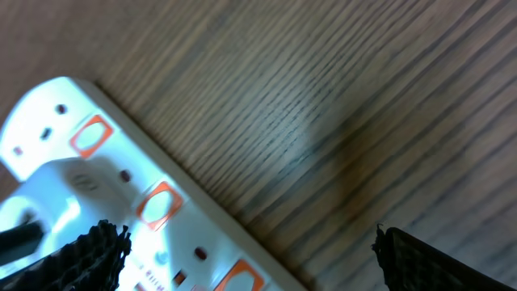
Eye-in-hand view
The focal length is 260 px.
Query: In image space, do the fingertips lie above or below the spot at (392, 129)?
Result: The fingertips appear below the spot at (392, 129) in the photo.
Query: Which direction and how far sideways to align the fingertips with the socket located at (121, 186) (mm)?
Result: Something like 69 millimetres left.
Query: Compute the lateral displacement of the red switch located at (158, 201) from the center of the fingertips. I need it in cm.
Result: Should be 4.9 centimetres left.
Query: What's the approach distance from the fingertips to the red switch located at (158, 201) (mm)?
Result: 35 millimetres in the pointing direction.
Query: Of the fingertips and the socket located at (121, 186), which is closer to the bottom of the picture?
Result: The fingertips are closer to the bottom edge than the socket located at (121, 186).
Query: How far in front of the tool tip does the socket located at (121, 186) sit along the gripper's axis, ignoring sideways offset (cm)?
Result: Roughly 4.0 centimetres.
